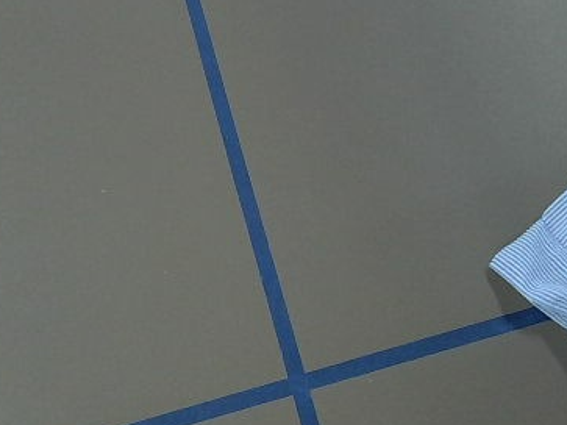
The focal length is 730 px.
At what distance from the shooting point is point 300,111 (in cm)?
47.7

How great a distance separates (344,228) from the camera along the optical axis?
44.3cm

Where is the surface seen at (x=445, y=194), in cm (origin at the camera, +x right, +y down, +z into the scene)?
(10.0, -1.1, 44.7)

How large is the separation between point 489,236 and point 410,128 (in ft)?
0.283

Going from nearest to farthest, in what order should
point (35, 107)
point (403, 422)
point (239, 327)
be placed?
point (403, 422) → point (239, 327) → point (35, 107)

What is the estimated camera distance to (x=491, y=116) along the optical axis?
0.465 m

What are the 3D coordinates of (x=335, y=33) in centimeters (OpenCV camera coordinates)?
(3.5, -12.1, 49.7)

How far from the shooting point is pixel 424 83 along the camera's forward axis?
0.477m

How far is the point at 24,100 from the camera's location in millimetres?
497

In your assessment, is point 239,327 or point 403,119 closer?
point 239,327

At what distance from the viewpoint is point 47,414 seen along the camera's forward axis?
41.5cm

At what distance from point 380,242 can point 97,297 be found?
17.4 centimetres

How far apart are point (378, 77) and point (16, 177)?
0.801ft

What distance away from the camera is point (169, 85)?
49.2cm

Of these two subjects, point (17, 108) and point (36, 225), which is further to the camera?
point (17, 108)

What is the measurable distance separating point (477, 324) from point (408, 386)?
0.179ft

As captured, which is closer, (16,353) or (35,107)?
(16,353)

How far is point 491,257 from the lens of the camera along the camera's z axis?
0.429 m

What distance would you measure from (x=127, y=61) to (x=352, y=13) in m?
0.156

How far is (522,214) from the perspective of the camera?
0.438 metres

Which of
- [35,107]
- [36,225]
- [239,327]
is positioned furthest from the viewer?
[35,107]

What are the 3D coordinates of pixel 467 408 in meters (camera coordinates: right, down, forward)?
(0.103, 0.109, 0.397)

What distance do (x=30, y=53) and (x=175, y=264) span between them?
0.190 meters
